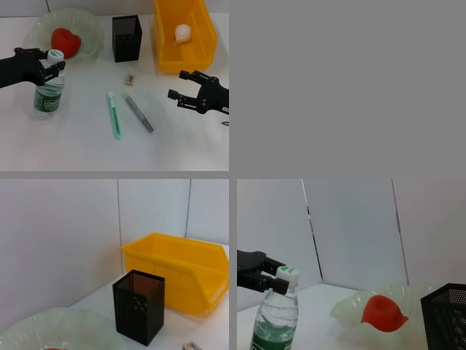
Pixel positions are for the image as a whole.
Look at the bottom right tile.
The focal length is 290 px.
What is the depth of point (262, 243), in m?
0.88
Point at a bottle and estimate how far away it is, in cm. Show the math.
Location: (273, 332)
Endpoints: (257, 312), (297, 320)
Size in the image = √((297 - 257)² + (320 - 312)²) = 41 px
Real size ≈ 5.7 cm
Depth = focal length × real size / size in the image = 290 × 5.7 / 41 = 40.3 cm
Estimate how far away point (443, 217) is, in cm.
55.5
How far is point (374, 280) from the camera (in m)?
0.77
